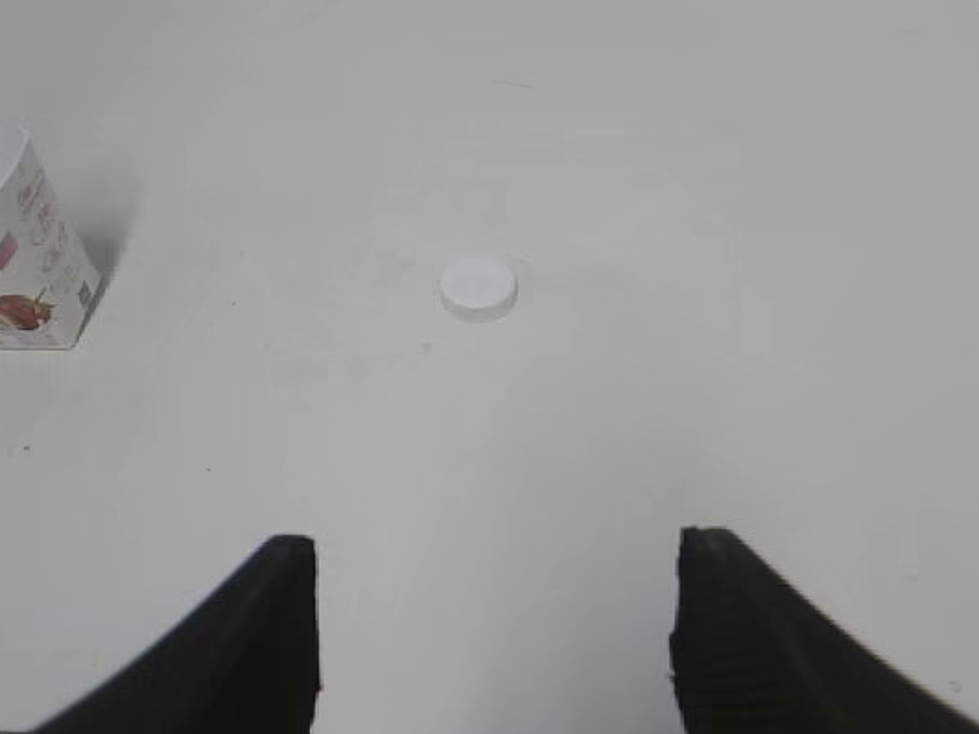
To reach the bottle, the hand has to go left.
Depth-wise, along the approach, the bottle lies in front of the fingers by 12.0 in.
